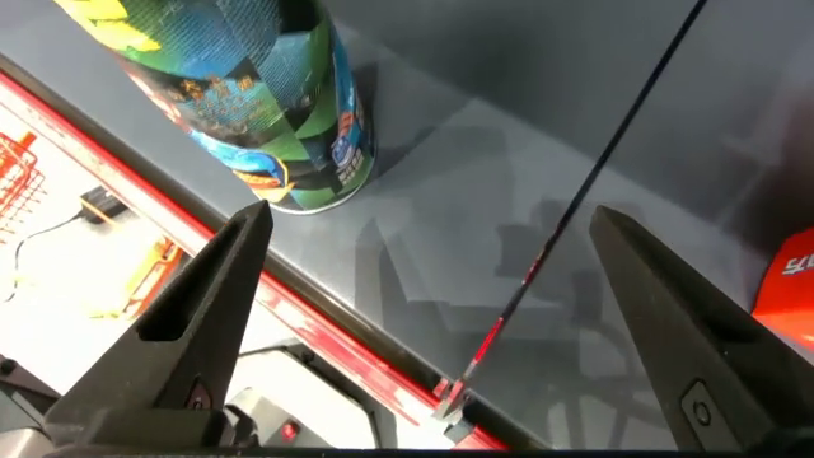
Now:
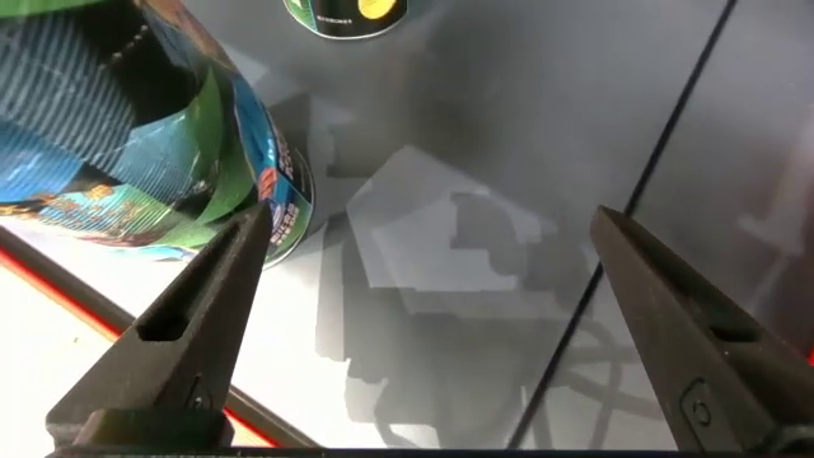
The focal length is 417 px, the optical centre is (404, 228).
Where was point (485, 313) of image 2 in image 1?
[485, 207]
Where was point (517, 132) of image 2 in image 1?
[524, 62]
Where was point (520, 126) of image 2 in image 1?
[528, 57]
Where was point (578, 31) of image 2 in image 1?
out of view
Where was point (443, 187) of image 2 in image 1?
[456, 105]
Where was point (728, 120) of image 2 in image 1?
[719, 52]
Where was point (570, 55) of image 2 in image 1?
out of view
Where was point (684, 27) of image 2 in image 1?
out of view
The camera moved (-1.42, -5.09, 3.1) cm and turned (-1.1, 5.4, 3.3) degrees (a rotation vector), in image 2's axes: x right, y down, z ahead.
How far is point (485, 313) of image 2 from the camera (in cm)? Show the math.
In image 1: (485, 207)
Lens distortion: small
With the camera's turn undone = (485, 207) rotated by (1.1, -5.4, -3.3) degrees = (443, 196)
Disparity in y = 196 - 313 = -117 px
Pixels from centre = 196 - 228 = -32 px
Depth = (focal length × move down - pixels from centre × move ahead) / disparity = (417 × (-5.09) - (-32) × 3.1) / (-117) = (-2122.53 - (-99.2)) / (-117) = -2023.33 / (-117) = 17.3 cm
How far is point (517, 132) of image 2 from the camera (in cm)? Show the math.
In image 1: (524, 62)
Lens distortion: small
With the camera's turn undone = (524, 62) rotated by (1.1, -5.4, -3.3) degrees = (473, 51)
Disparity in y = 51 - 132 = -81 px
Pixels from centre = 51 - 228 = -177 px
Depth = (focal length × move down - pixels from centre × move ahead) / disparity = (417 × (-5.09) - (-177) × 3.1) / (-81) = (-2122.53 - (-548.7)) / (-81) = -1573.83 / (-81) = 19.4 cm
